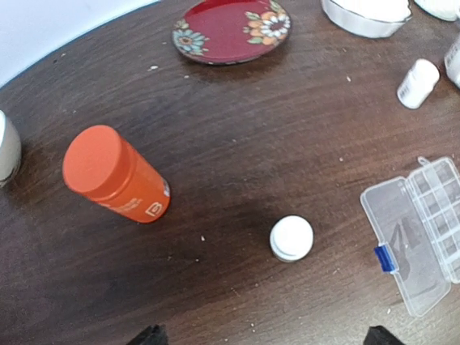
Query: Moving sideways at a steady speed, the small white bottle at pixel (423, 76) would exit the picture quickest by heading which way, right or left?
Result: Right.
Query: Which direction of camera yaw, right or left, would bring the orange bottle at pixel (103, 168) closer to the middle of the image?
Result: Left.
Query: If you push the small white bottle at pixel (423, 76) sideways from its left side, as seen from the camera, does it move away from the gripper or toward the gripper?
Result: Away from the gripper.
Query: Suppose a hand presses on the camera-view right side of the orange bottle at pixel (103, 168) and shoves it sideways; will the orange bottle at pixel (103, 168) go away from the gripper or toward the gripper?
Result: Away from the gripper.
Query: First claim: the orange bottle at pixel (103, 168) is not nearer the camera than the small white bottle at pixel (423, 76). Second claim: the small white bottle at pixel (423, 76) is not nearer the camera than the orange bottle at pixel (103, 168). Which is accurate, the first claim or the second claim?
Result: The second claim.
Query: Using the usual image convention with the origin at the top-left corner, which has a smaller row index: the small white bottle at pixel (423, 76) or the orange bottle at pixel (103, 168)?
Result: The small white bottle.
